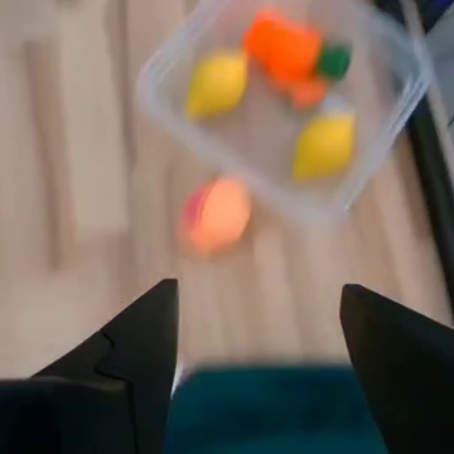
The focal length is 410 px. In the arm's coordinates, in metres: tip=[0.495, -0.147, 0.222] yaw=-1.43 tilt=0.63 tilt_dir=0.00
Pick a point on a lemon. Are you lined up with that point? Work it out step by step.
Lemon: pixel (216, 90)
Where the gripper would land if lowered vertically: (205, 326)
Error right in the image ≈ 0.004 m
Error up in the image ≈ 0.178 m
Image right, in the arm's axes = (cos(yaw), sin(yaw)) = (cos(-1.43), sin(-1.43)) = (0.140, -0.990)
Image up, in the arm's axes = (-sin(yaw), cos(yaw)) = (0.990, 0.140)
Move = error right × image right + error up × image up = 0.004 × (0.140, -0.990) + 0.178 × (0.990, 0.140) = (0.177, 0.021) m
New position = tip + move = (0.495, -0.147) + (0.177, 0.021) = (0.672, -0.126) m
Length of the move = √(0.177² + 0.021²) = 0.178 m
Lined up (within 0.02 m)? 0.178 ≥ 0.02, so no
